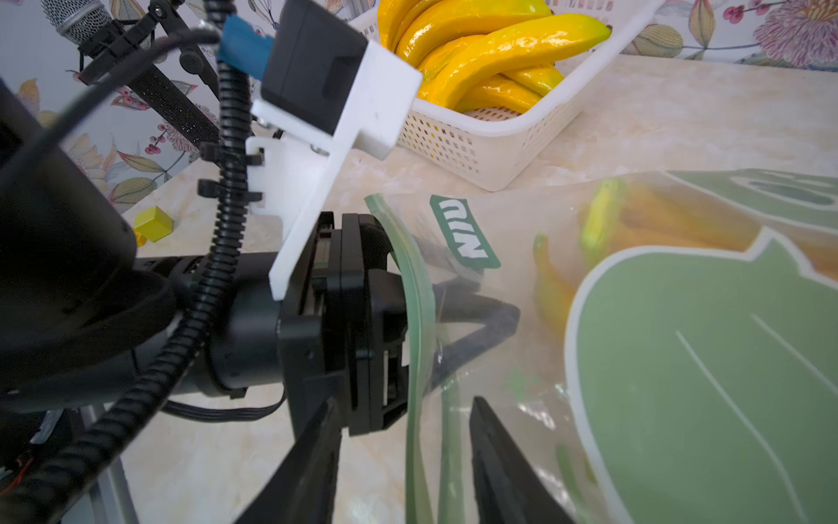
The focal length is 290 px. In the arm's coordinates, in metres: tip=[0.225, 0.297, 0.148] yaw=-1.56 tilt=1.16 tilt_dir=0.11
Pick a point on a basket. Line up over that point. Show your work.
Basket: pixel (469, 153)
Spot straight below the gripper: (454, 464)
Offset right in the image ≈ 0.042 m
Offset up in the image ≈ 0.228 m
Image right, in the arm's axes = (cos(yaw), sin(yaw)) = (cos(-1.56), sin(-1.56)) = (0.011, -1.000)
Image up, in the arm's axes = (-sin(yaw), cos(yaw)) = (1.000, 0.011)
Move = offset right · image right + offset up · image up = 0.042 · (0.011, -1.000) + 0.228 · (1.000, 0.011) = (0.228, -0.039) m
New position = tip + move = (0.225, 0.297) + (0.228, -0.039) = (0.453, 0.258) m
Length of the move = √(0.228² + (-0.039)²) = 0.231 m
Lined up before the move (within 0.02 m)? 0.231 ≥ 0.02, so no
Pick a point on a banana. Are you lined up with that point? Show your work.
Banana: pixel (452, 18)
Spot straight below the gripper: (454, 464)
Offset right in the image ≈ 0.047 m
Offset up in the image ≈ 0.388 m
Image right, in the arm's axes = (cos(yaw), sin(yaw)) = (cos(-1.56), sin(-1.56)) = (0.011, -1.000)
Image up, in the arm's axes = (-sin(yaw), cos(yaw)) = (1.000, 0.011)
Move = offset right · image right + offset up · image up = 0.047 · (0.011, -1.000) + 0.388 · (1.000, 0.011) = (0.389, -0.043) m
New position = tip + move = (0.225, 0.297) + (0.389, -0.043) = (0.614, 0.254) m
Length of the move = √(0.389² + (-0.043)²) = 0.391 m
Lined up (within 0.02 m)? 0.391 ≥ 0.02, so no
